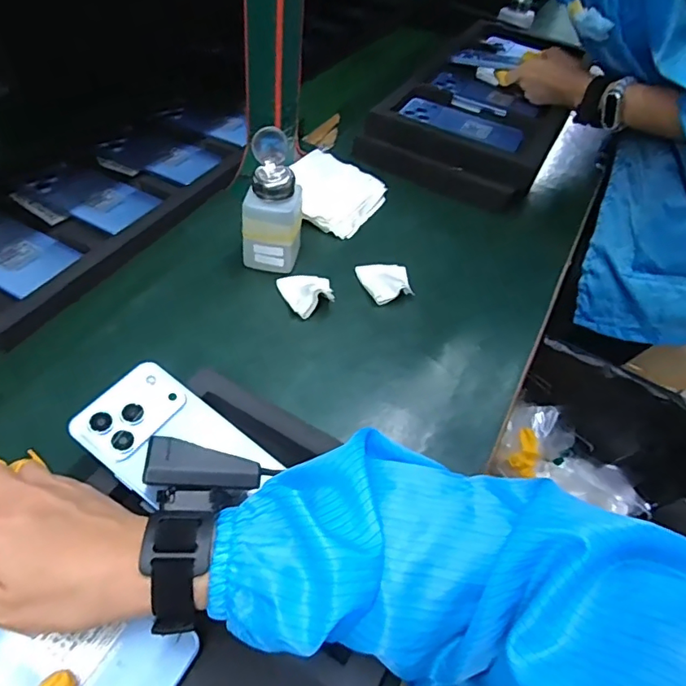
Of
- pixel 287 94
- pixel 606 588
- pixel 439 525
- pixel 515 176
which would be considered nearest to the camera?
pixel 606 588

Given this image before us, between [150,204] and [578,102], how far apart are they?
553mm

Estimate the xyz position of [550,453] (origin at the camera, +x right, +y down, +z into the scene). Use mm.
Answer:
(292, 156, 744)

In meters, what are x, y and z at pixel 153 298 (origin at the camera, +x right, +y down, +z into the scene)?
(-0.179, -0.042, 0.480)

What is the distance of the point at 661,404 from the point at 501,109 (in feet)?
1.461

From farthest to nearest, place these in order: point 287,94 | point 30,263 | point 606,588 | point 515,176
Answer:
point 515,176 → point 287,94 → point 30,263 → point 606,588

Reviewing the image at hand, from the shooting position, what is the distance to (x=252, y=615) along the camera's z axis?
0.263m

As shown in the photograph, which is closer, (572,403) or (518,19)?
(572,403)

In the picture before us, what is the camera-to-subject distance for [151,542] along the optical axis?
10.65 inches

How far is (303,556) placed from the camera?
0.270 meters

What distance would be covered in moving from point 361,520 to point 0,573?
182 mm

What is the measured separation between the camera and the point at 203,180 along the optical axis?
59.7 centimetres

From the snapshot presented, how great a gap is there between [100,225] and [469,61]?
0.581 metres

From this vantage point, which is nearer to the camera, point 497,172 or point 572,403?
point 497,172

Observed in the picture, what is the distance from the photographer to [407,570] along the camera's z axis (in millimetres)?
275

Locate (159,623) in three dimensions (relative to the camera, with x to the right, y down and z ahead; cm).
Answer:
(-9.4, 14.3, 26.4)

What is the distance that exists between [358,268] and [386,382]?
0.474 ft

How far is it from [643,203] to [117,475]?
0.726 m

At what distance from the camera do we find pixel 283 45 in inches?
20.04

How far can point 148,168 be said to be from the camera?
61.0cm

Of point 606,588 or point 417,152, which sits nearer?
point 606,588

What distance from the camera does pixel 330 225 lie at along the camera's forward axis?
1.897ft

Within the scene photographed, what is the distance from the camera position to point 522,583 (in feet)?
0.894
